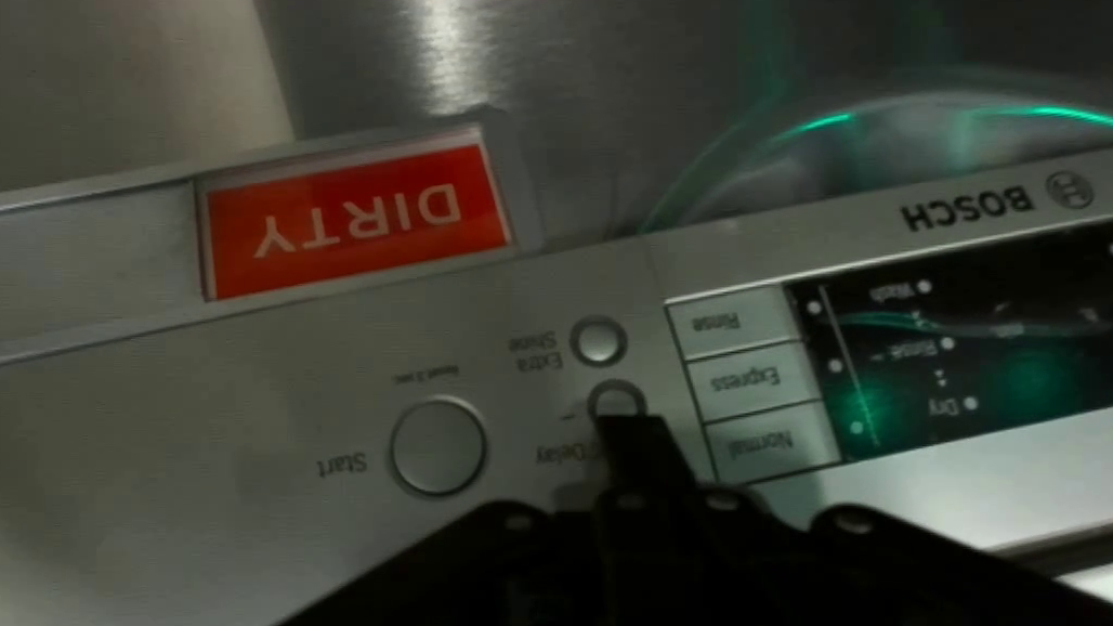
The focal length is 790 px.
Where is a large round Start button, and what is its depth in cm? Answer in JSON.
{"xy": [440, 444], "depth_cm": 17.7}
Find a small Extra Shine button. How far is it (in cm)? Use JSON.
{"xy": [599, 342], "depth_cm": 18.5}
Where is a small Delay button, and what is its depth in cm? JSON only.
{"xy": [617, 401], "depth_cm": 18.0}
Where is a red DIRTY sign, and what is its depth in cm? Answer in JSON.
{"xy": [357, 219], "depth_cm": 20.8}
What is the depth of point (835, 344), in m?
0.19
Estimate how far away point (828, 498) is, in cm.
17.5
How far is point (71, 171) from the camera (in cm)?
22.0
